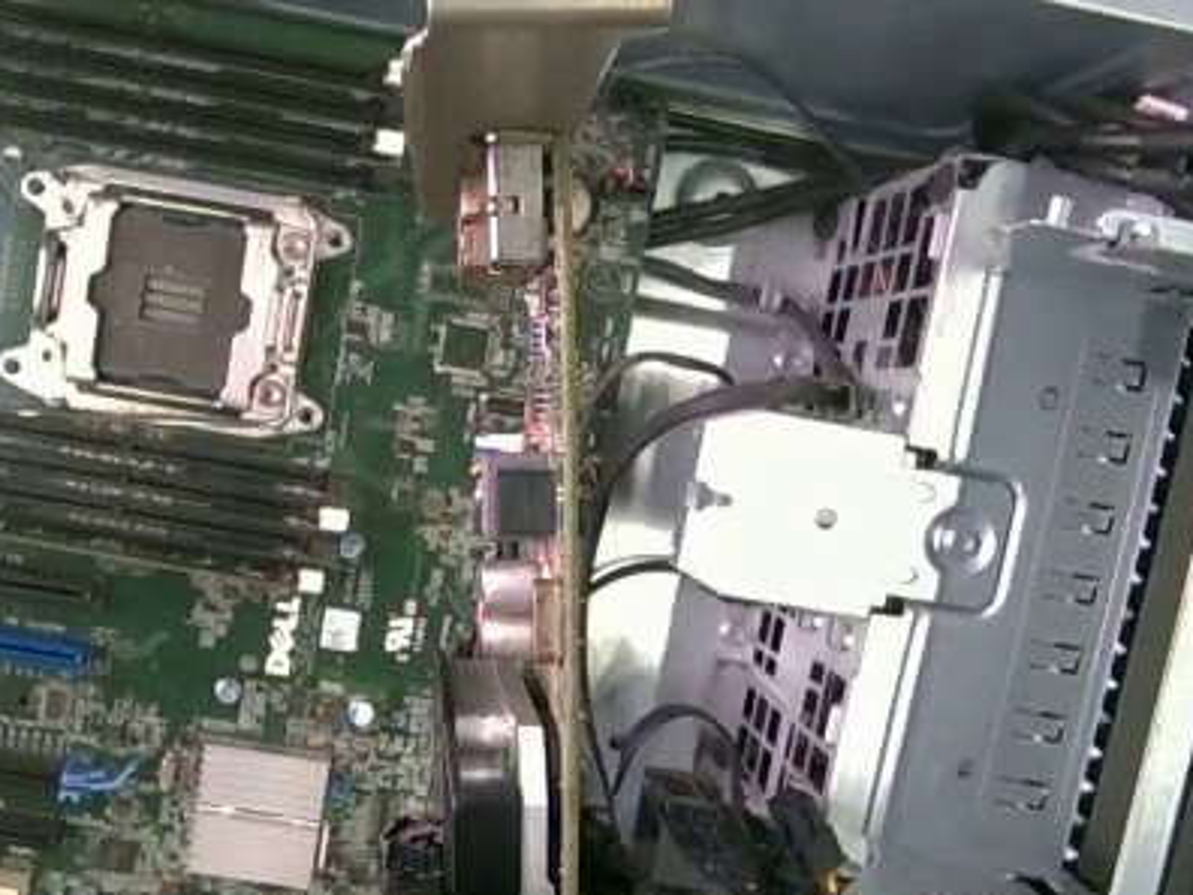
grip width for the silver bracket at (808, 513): 2 inches
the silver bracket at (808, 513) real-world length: 3 inches
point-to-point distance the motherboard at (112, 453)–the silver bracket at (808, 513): 8 inches
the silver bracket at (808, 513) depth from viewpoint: 12 inches
